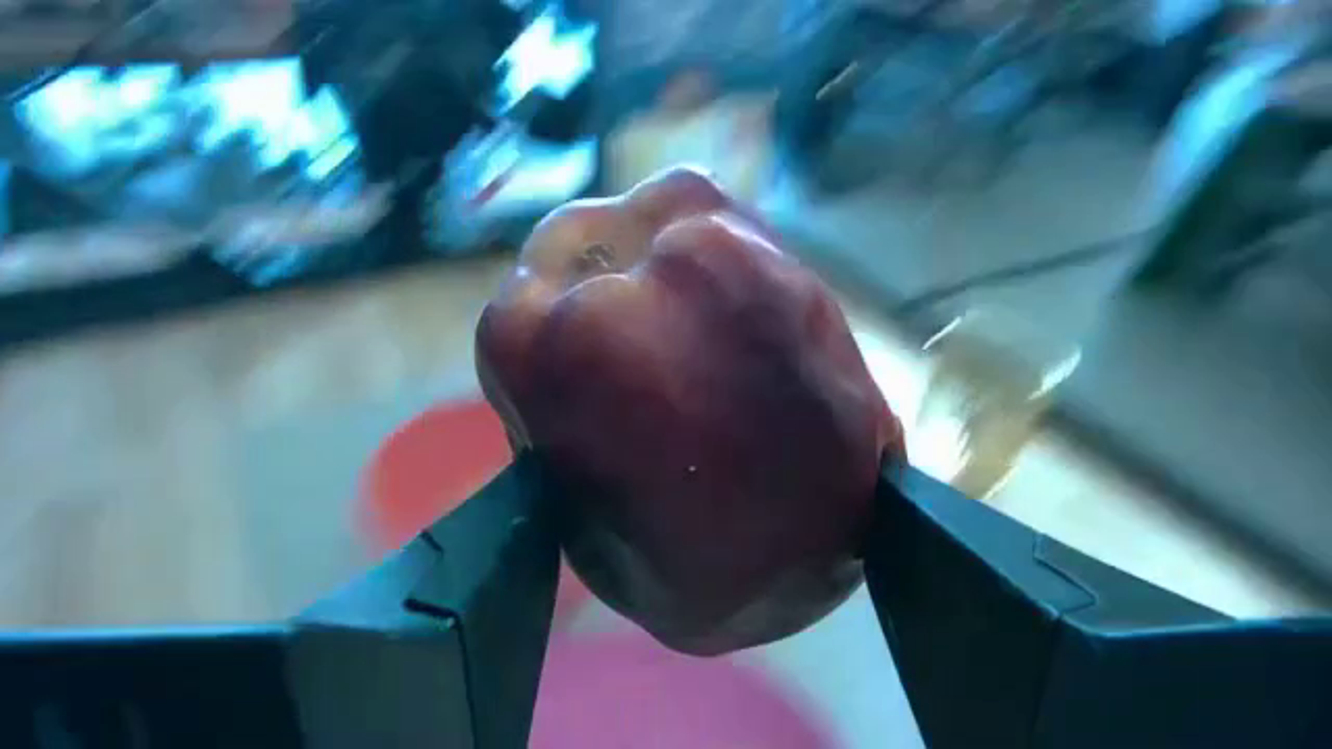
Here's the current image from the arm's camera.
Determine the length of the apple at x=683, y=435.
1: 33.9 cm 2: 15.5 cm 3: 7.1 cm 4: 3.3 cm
3
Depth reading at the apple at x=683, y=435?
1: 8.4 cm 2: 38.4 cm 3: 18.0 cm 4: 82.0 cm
1
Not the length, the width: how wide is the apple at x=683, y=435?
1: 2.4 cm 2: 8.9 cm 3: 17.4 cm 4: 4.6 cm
4
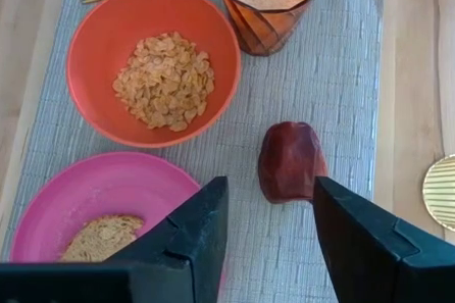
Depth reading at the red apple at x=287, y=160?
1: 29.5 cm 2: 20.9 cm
1
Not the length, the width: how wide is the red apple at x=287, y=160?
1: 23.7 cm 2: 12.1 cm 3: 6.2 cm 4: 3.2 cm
3
